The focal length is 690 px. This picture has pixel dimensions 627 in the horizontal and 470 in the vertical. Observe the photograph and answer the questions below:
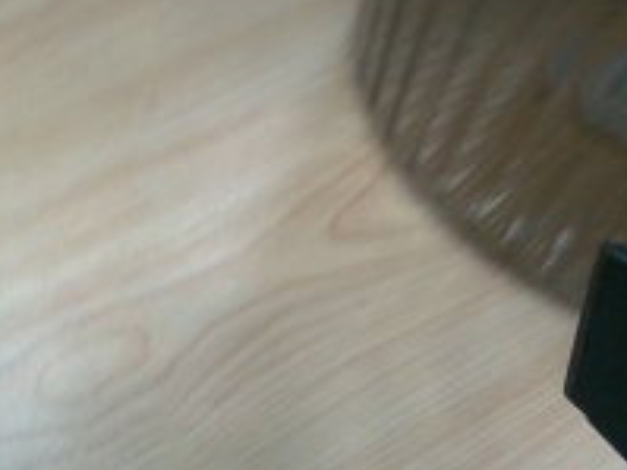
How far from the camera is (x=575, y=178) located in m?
0.150

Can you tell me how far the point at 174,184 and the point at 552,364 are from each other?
9.5 cm

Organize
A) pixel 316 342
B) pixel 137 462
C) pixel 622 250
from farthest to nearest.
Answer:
pixel 316 342, pixel 137 462, pixel 622 250

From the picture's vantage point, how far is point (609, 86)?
13.7 centimetres

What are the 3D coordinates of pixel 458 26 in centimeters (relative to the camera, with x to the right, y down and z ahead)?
(3.0, -4.5, 15.6)

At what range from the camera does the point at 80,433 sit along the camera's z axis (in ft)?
0.421

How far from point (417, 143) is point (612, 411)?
0.098m

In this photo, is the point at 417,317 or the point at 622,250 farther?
the point at 417,317

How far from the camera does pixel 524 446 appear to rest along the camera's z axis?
0.148m

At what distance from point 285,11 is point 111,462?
0.149 m

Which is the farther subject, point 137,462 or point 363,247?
point 363,247

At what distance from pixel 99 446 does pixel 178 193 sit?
6.5 cm

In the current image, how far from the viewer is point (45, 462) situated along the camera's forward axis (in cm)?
12.4

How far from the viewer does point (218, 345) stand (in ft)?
0.480

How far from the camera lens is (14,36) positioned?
0.190 meters

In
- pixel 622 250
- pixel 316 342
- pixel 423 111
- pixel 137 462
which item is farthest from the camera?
pixel 423 111

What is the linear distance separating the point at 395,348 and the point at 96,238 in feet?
0.237

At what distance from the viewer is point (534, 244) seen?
0.542 ft

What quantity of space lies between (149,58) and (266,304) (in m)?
0.086

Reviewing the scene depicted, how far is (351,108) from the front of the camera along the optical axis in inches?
7.76

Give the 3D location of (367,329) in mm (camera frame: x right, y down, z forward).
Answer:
(11, 21, 156)

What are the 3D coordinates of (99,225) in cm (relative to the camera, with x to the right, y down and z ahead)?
(-5.1, -0.2, 15.7)

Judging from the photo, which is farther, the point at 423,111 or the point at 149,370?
the point at 423,111
